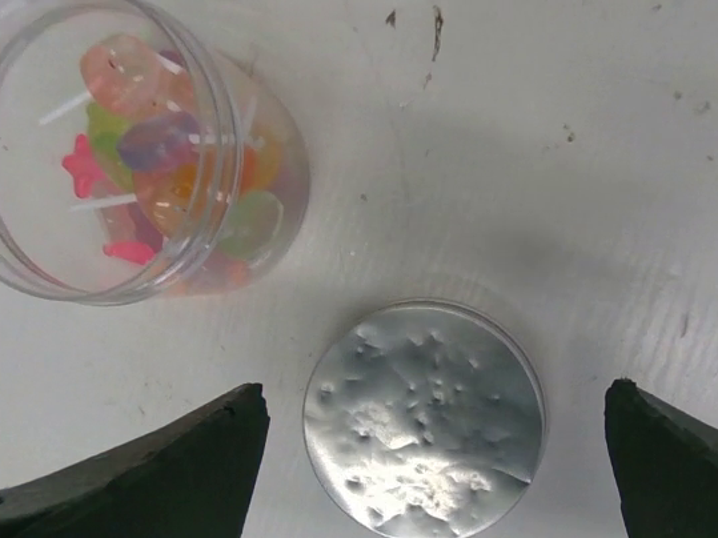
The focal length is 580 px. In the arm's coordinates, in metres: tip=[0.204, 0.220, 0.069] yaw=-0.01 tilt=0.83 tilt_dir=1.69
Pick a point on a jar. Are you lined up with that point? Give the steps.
Jar: at (115, 147)
Where the gripper would land if lowered vertically: (454, 369)
Gap right in the image ≈ -0.101 m
Gap up in the image ≈ 0.071 m
Image right, in the arm's axes = (cos(yaw), sin(yaw)) = (cos(-0.01), sin(-0.01)) = (1.000, -0.010)
Image up, in the arm's axes = (-sin(yaw), cos(yaw)) = (0.010, 1.000)
Move = gap right * image right + gap up * image up = -0.101 * (1.000, -0.010) + 0.071 * (0.010, 1.000) = (-0.100, 0.072) m
Target = tip + move = (0.204, 0.220) + (-0.100, 0.072) = (0.104, 0.292) m
Length of the move = sqrt((-0.100)^2 + 0.072^2) = 0.123 m
Lined up (within 0.02 m)? 0.123 >= 0.02, so no
